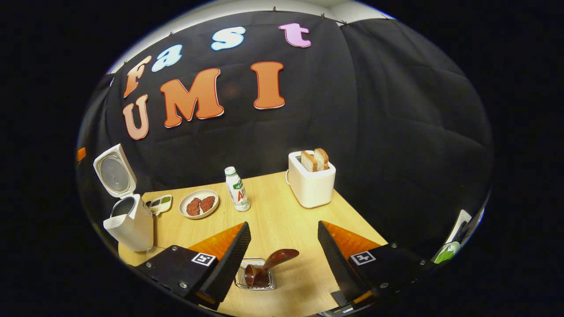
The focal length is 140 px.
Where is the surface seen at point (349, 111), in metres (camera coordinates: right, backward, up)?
(0.422, -0.787, 0.363)

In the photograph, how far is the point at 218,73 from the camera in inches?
21.17

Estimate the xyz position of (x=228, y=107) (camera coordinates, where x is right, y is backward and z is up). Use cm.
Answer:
(-27.9, -64.0, 31.6)

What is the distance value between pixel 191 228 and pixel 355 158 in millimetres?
1014

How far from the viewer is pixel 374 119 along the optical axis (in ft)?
2.212

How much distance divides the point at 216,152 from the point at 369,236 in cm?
82.7

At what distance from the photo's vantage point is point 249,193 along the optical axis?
0.627 metres

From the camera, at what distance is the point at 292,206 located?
51.2 cm

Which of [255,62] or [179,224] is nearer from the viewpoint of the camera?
[179,224]

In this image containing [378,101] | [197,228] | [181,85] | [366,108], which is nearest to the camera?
[197,228]

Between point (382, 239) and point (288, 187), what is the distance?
18.49 inches

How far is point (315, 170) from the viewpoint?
437 mm

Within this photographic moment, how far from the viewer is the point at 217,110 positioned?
2.080ft

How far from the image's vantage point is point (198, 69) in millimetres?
493

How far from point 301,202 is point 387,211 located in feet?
2.008

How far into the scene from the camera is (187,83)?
20.13 inches

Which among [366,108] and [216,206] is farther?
[366,108]

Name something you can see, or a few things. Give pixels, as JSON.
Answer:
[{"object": "spoon", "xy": [269, 263]}, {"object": "holder", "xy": [271, 282]}]
